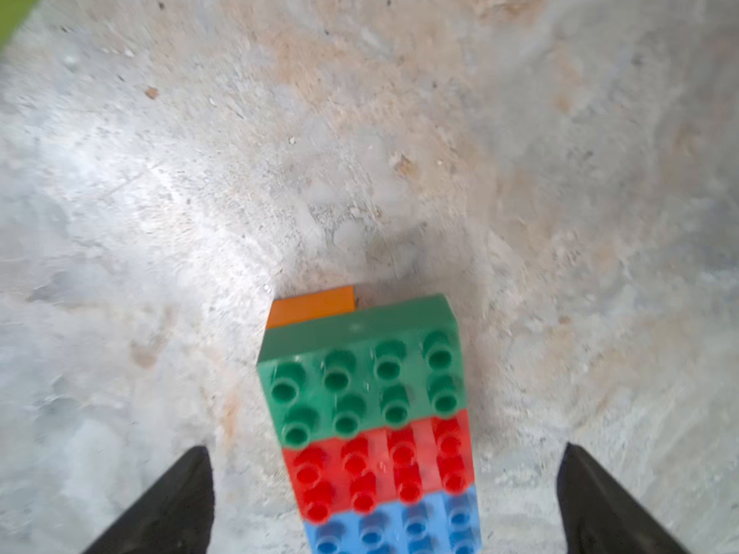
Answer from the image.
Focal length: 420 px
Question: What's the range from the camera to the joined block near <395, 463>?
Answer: 14.4 cm

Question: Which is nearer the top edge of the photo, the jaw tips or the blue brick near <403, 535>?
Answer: the jaw tips

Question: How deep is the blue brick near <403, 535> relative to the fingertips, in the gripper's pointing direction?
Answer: 2.9 cm

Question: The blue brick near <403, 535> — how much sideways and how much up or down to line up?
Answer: right 0.8 cm / down 7.9 cm

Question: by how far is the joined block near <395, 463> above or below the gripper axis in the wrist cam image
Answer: down 4.5 cm

